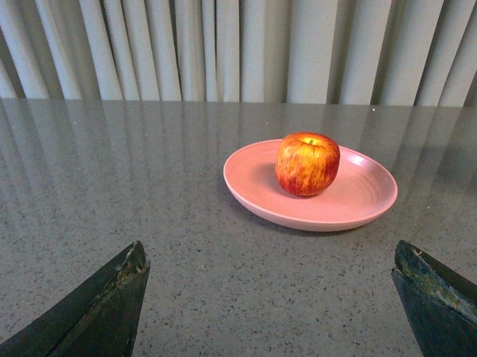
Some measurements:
- Where would the apple be in the camera's coordinate system (x right, y down, z forward)? Give x, y, z in millimeters.
= (70, -18, 303)
